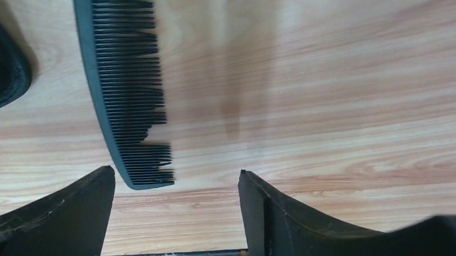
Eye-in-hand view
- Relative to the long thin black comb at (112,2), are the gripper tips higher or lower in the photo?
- Lower
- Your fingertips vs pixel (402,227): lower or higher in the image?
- Higher
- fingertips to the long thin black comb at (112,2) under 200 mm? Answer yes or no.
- Yes
